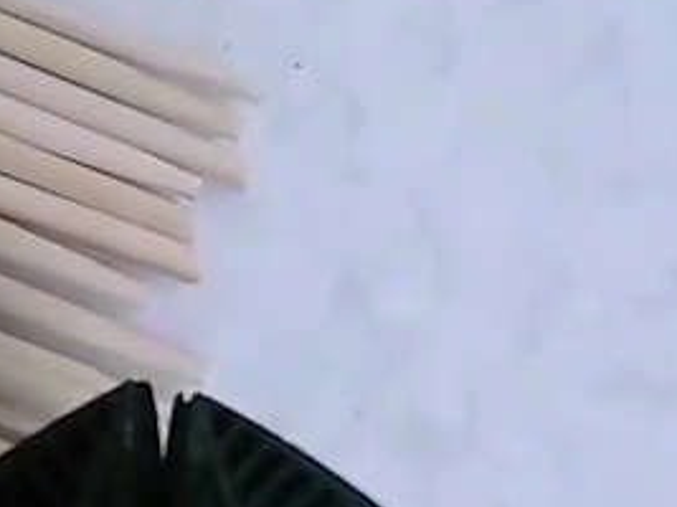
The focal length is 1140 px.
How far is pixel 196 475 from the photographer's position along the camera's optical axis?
0.121 meters

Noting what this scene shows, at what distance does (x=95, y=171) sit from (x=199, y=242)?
0.020 metres

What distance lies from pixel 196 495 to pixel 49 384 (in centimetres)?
5.3

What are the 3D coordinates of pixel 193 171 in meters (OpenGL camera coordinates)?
(-0.023, 0.013, -0.182)

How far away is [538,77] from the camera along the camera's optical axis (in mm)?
213

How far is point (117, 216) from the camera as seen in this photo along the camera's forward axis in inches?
6.86

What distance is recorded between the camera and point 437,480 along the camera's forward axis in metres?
0.183

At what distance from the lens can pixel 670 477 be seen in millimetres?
197

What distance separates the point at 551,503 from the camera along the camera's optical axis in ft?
0.619

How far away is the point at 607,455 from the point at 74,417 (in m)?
0.100

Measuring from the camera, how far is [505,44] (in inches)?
8.37

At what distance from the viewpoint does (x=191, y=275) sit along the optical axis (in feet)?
0.577

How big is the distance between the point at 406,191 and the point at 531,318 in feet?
0.099

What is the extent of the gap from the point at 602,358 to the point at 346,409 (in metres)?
0.048

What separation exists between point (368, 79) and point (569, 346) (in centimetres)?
5.7

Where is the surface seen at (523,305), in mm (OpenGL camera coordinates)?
(31, -9, -198)

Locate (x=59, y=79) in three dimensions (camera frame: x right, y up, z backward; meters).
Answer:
(-0.044, 0.028, -0.179)

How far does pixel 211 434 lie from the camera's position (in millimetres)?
127
